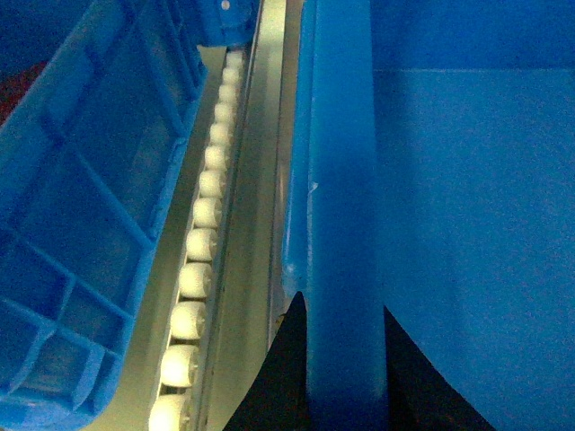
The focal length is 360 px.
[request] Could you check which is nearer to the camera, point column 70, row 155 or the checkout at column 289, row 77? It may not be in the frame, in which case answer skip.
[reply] skip
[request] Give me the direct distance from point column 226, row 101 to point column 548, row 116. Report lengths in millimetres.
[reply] Around 338 mm
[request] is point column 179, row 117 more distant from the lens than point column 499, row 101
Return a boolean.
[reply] True
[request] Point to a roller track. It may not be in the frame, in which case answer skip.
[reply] column 203, row 242
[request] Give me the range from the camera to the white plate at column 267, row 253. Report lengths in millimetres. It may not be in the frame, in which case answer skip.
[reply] skip
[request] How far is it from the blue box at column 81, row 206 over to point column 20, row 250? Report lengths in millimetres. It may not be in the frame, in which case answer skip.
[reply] Around 53 mm
